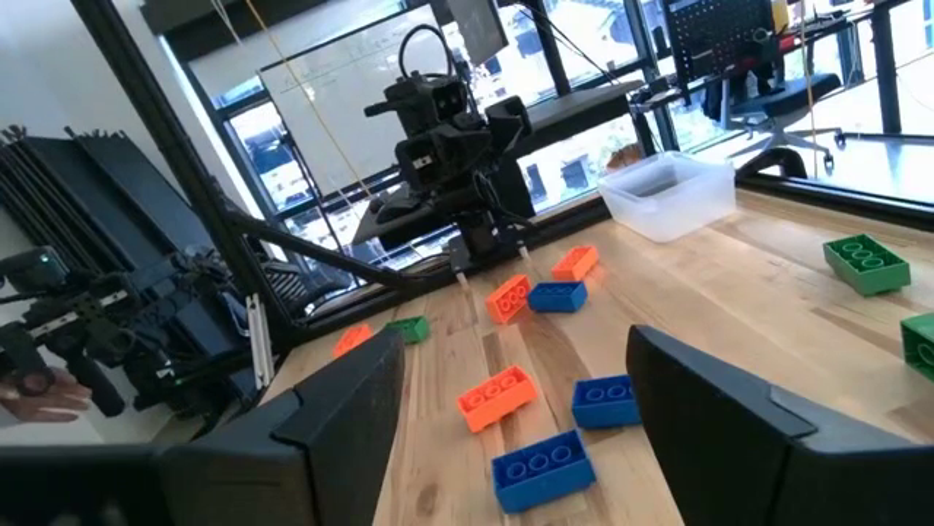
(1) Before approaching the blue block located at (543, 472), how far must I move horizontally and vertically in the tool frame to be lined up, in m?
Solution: right by 0.033 metres, down by 0.182 metres
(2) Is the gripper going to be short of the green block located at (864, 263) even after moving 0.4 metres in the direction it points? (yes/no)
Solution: no
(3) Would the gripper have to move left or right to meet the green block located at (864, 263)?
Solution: right
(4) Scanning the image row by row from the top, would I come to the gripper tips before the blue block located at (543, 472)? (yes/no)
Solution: yes
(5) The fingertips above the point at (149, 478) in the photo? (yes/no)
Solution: yes
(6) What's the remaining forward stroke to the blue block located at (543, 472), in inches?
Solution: 5.8 inches
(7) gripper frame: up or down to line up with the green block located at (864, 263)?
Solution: down
